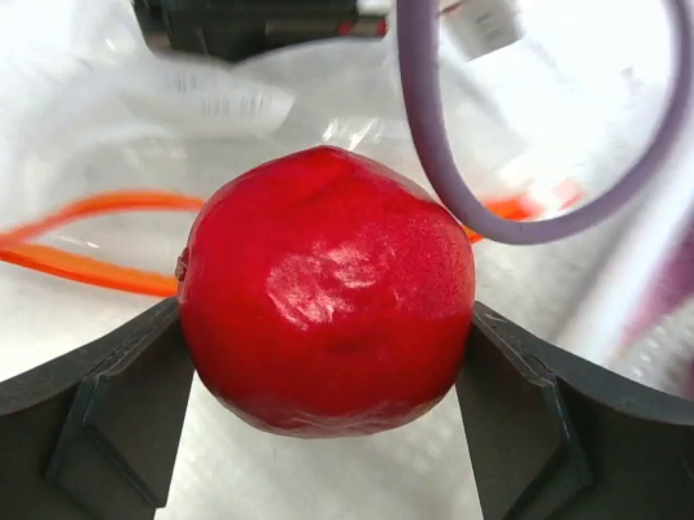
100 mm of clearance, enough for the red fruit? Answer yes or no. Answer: Yes.
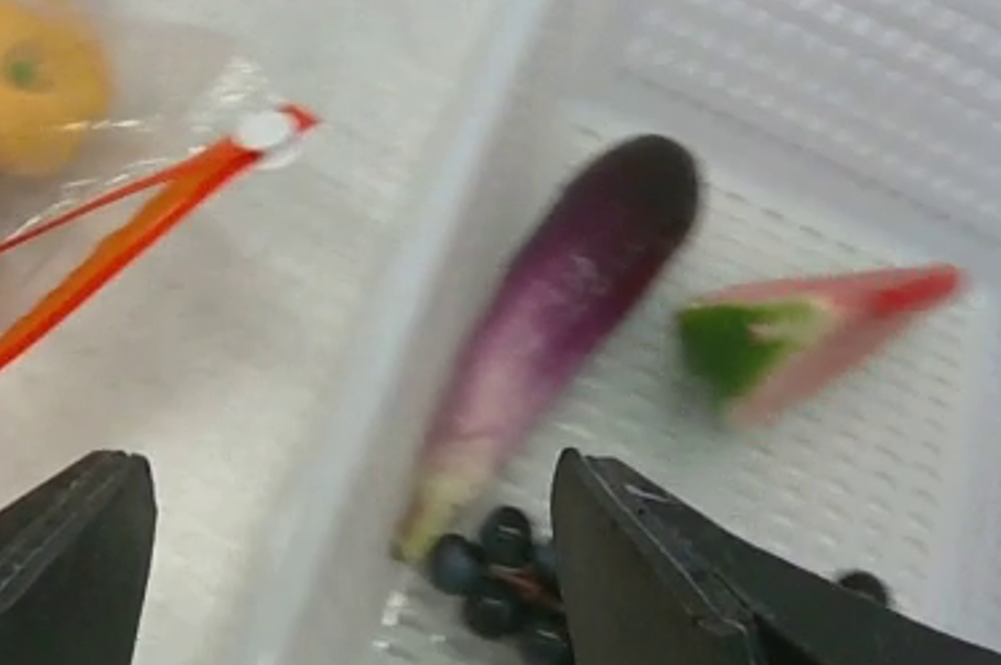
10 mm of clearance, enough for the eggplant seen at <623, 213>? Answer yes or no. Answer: No.
